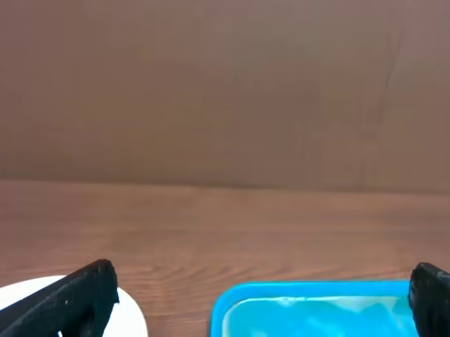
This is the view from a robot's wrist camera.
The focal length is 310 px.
Which gripper-frame move puts the fingers right at the smeared white plate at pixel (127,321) (millimeters)? Answer in a sentence.
=> It needs 130 mm to the left, 186 mm down and 124 mm forward.
